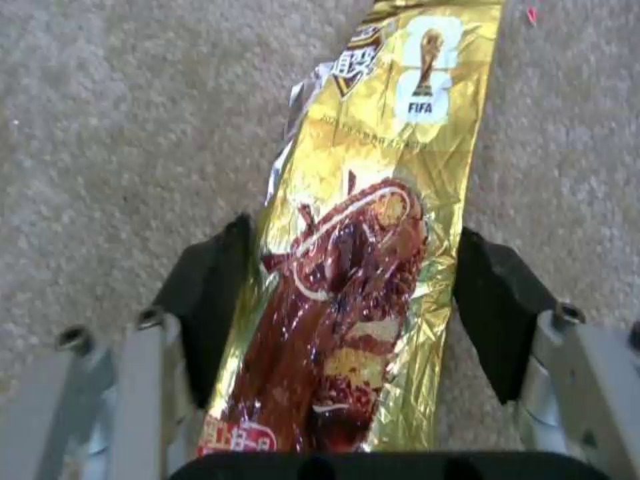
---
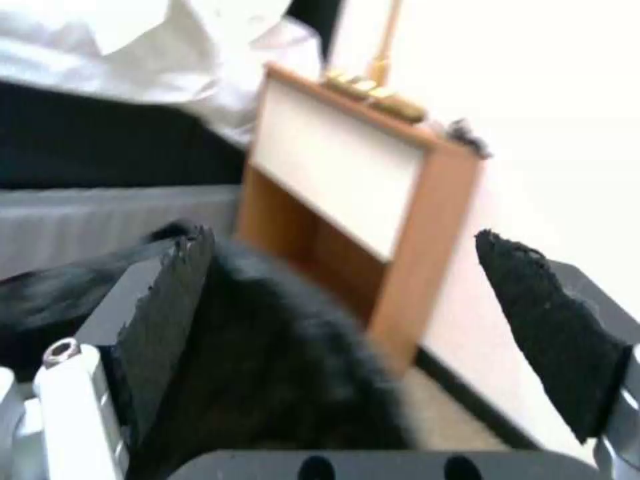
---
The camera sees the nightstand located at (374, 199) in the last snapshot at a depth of 53.7 cm.
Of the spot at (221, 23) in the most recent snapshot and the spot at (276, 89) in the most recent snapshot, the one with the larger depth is the spot at (276, 89) in the most recent snapshot.
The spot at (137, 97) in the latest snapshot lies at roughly 54.3 cm from the camera.
